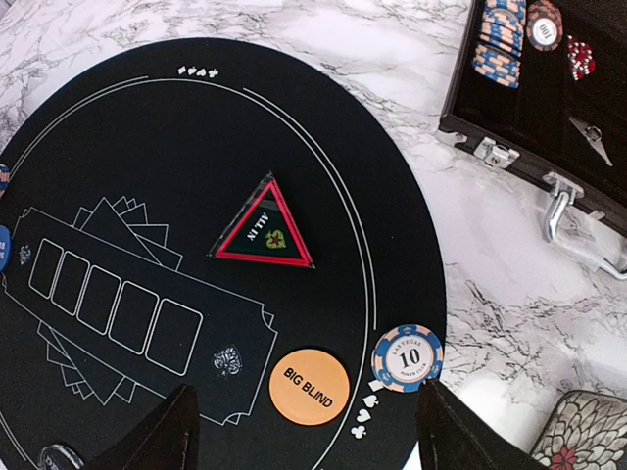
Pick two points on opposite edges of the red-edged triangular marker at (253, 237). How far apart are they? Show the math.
True size ~ 5.6 cm
Endpoints: (213, 256), (293, 219)
Apparent size = sqrt((293 - 213)**2 + (256 - 219)**2) = 88 px
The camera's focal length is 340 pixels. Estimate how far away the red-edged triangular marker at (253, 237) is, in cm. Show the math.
Distance from the camera = focal length * true size / apparent size = 340 * 5.6 / 88 = 21.6 cm
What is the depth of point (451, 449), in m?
0.069
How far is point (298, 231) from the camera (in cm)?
21.0
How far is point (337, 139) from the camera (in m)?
0.231
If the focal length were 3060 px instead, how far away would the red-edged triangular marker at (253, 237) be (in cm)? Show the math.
Distance from the camera = focal length * true size / apparent size = 3060 * 5.6 / 88 = 194.7 cm
